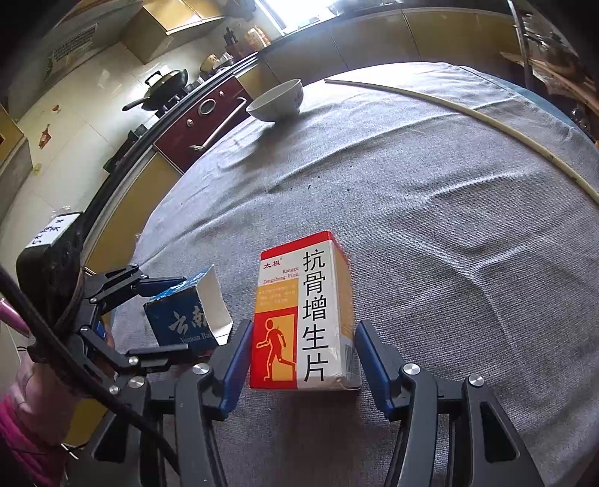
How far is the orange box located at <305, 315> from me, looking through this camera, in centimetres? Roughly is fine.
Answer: 11 cm
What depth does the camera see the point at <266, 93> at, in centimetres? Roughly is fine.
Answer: 37 cm
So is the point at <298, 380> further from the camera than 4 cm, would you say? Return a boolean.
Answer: true
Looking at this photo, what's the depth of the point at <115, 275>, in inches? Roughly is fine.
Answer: 7 in
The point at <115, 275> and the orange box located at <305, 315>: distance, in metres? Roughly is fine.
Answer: 0.21 m
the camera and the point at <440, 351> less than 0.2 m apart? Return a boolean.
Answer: true
